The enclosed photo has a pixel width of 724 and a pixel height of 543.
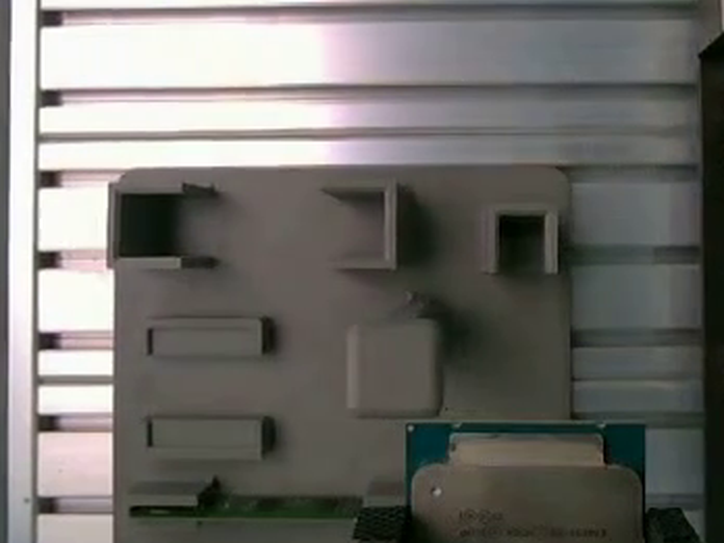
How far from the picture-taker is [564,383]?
0.39m

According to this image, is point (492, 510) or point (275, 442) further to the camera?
point (275, 442)

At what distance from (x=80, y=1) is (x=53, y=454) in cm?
22.3

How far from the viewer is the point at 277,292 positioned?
40.5cm

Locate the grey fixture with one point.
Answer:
[333, 333]

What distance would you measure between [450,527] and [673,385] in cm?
26.8

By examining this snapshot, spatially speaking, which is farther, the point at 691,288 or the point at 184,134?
the point at 184,134

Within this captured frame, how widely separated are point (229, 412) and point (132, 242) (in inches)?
3.64

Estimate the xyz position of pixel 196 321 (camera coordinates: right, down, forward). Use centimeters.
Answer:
(-7.6, 2.3, 40.0)

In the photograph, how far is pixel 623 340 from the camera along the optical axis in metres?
0.39

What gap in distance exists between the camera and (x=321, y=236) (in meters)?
0.40

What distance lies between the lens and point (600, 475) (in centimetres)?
14.9

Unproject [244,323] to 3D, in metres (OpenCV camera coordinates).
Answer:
(-0.053, 0.024, 0.395)

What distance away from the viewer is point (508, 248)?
378mm

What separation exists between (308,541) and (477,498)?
272mm

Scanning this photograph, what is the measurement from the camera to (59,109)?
42.5cm

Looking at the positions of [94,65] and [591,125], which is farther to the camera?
[94,65]

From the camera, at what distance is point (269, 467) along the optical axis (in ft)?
1.34
